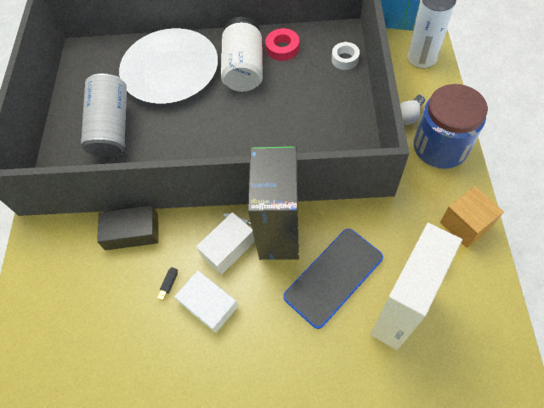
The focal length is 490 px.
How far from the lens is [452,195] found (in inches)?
29.77

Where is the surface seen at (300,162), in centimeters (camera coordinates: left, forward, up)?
(-3.9, 66.8, 5.6)

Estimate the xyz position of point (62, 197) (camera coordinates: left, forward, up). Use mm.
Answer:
(315, 737, 10)

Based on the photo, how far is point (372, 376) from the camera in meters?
0.64

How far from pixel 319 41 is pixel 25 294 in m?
0.66

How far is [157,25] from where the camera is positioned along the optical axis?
0.94 meters

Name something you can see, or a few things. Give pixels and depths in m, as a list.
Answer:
- can (429, 31): 0.800 m
- block (226, 243): 0.699 m
- box (127, 228): 0.726 m

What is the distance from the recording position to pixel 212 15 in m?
0.93

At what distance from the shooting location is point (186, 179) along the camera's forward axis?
27.55 inches

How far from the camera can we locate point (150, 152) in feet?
2.71

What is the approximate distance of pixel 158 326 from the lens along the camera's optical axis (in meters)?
0.69

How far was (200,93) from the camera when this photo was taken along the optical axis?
0.88m

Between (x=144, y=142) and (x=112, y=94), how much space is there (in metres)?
0.09

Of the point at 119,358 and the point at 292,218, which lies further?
the point at 119,358

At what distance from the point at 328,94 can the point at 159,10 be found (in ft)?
1.17

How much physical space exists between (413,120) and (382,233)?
8.00 inches

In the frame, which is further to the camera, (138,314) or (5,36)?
(5,36)

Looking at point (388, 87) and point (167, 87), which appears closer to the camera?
point (388, 87)
